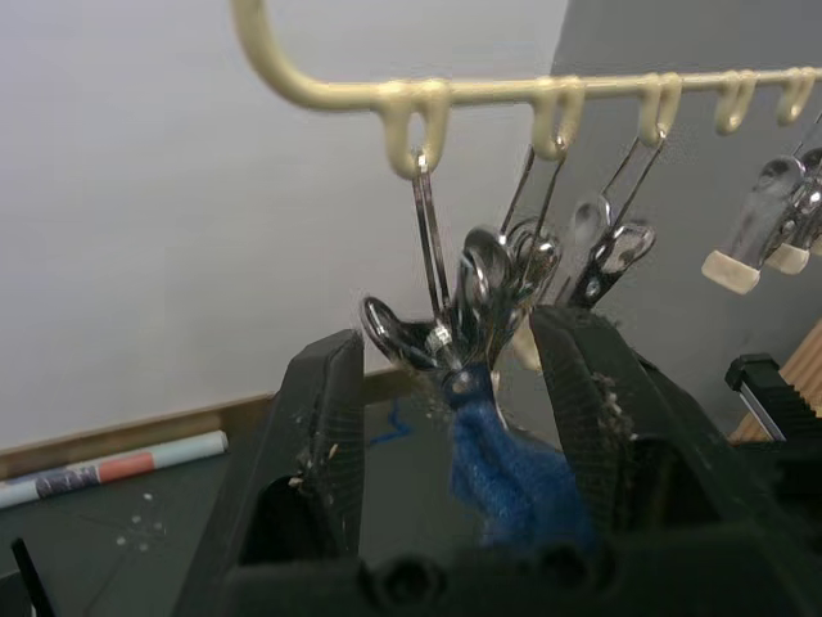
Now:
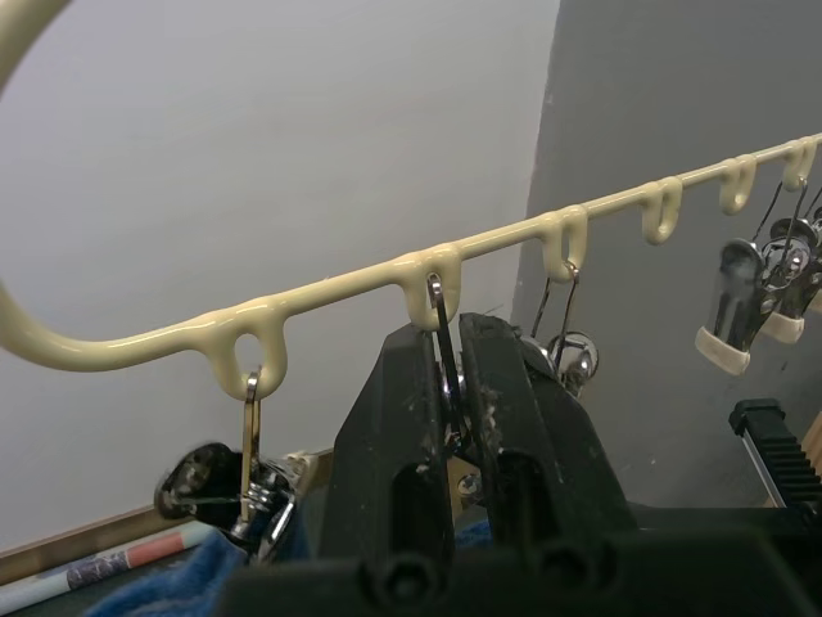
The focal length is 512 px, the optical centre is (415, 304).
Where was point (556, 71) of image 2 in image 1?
[571, 27]
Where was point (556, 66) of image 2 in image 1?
[571, 22]
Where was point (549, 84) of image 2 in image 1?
[561, 40]
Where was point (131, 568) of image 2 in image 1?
[101, 483]
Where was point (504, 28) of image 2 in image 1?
out of view
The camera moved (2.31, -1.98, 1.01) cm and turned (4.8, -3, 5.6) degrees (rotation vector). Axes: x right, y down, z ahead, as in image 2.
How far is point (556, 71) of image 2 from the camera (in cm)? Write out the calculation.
In image 1: (571, 27)
Lens distortion: small
Corrected for the turn = (571, 27) rotated by (-4.8, 3, -5.6) degrees = (568, 62)
Disparity in x = 568 - 556 = 12 px
Pixels from centre = 568 - 415 = 153 px
Depth = (focal length * move right - pixels from centre * move ahead) / disparity = (512 * 2.31 - 153 * 1.01) / 12 = (1182.72 - 154.53) / 12 = 1028.19 / 12 = 85.7 cm
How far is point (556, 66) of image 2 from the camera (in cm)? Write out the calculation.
In image 1: (571, 22)
Lens distortion: small
Corrected for the turn = (571, 22) rotated by (-4.8, 3, -5.6) degrees = (568, 57)
Disparity in x = 568 - 556 = 12 px
Pixels from centre = 568 - 415 = 153 px
Depth = (focal length * move right - pixels from centre * move ahead) / disparity = (512 * 2.31 - 153 * 1.01) / 12 = (1182.72 - 154.53) / 12 = 1028.19 / 12 = 85.7 cm
